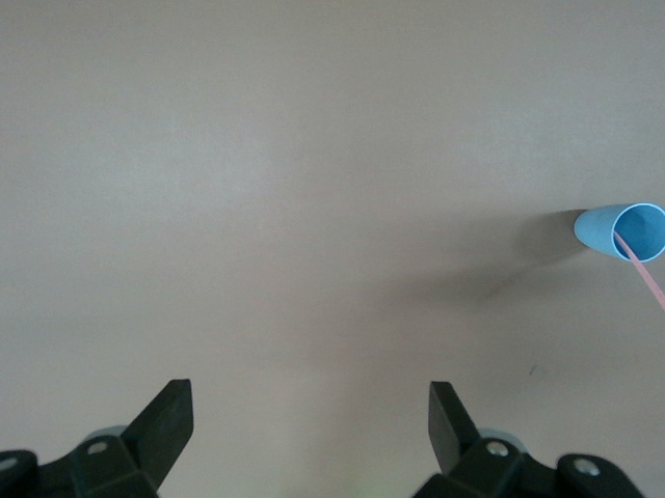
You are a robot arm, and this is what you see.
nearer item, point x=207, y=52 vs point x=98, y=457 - Point x=98, y=457.
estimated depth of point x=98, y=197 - 60.7 cm.
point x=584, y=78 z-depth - 58.5 cm.
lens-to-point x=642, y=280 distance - 63.1 cm.
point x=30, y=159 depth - 59.8 cm.
